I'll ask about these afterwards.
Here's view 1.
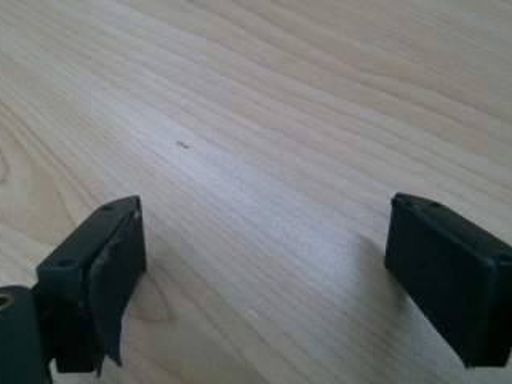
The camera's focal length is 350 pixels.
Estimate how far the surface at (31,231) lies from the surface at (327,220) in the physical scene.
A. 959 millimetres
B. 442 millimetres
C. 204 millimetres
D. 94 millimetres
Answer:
D
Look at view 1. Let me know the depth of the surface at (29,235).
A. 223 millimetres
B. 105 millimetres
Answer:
B
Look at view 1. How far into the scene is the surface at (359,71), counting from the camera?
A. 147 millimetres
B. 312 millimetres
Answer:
A
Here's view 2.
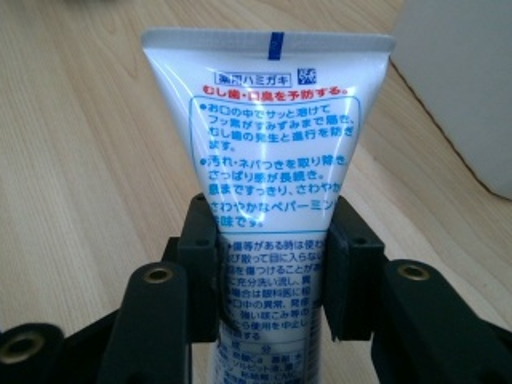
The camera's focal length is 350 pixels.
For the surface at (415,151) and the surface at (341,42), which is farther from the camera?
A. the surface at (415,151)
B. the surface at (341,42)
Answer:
A
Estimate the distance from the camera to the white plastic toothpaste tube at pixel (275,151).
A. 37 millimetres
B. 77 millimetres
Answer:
B
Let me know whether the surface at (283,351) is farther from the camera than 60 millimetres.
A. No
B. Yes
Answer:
B
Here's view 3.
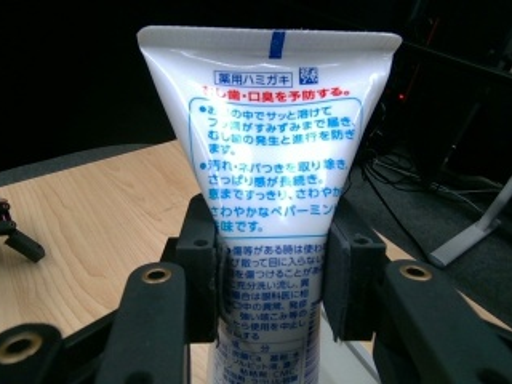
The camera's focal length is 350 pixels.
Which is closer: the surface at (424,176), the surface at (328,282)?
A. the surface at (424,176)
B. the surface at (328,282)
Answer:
B
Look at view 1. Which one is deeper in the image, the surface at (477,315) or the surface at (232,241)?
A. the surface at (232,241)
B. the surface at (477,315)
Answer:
A
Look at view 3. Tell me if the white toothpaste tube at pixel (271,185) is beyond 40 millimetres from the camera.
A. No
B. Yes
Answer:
B
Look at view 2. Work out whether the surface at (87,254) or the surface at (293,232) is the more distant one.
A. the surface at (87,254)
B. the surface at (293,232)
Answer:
A
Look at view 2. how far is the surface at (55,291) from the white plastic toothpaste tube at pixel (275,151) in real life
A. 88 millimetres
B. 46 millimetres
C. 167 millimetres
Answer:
C
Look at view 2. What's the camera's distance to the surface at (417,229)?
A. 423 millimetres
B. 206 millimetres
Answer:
B
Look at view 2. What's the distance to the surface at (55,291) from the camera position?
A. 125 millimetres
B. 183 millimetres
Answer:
B
